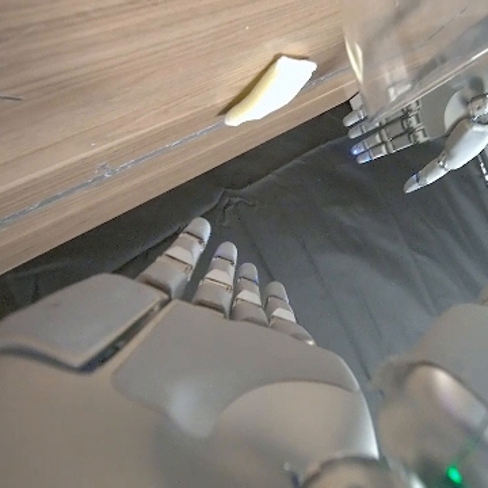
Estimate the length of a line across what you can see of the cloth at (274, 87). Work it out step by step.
Physical size: about 10.4 cm
Edge pixels: (238, 125), (303, 57)
Apparent size = sqrt((303 - 238)^2 + (125 - 57)^2) = 94 px
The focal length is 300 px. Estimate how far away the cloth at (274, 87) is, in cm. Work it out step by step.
Depth = focal length * physical size / apparent size = 300 * 10.4 / 94 = 33.2 cm
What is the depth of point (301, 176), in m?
0.719
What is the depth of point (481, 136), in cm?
34.9
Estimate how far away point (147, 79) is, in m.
0.216
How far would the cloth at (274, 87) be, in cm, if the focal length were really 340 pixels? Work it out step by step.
Depth = focal length * physical size / apparent size = 340 * 10.4 / 94 = 37.6 cm
